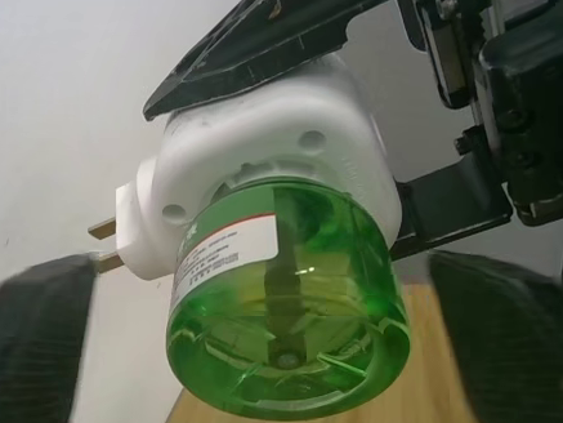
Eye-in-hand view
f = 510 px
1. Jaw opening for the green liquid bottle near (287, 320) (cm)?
Just about 3.9 cm.
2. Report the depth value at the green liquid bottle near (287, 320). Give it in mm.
I'd estimate 86 mm.
